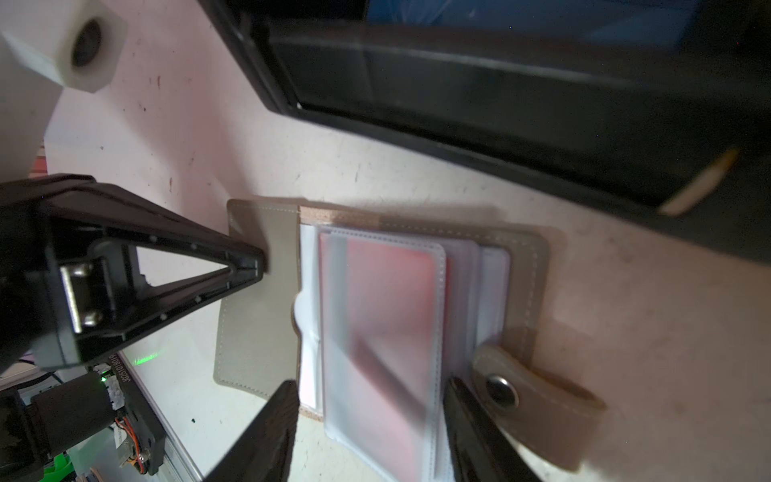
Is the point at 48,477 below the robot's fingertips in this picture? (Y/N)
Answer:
Y
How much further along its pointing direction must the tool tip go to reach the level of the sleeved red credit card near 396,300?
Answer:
1.6 centimetres
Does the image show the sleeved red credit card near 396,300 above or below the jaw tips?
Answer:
above
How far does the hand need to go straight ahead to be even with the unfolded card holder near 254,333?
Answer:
5.9 centimetres
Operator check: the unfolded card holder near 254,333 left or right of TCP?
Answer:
left
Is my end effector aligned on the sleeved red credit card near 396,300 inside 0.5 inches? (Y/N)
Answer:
N
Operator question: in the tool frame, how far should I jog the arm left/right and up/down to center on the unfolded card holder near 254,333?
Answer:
left 7.2 centimetres, then down 3.1 centimetres
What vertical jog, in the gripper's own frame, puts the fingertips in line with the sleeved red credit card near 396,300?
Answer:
up 2.6 centimetres
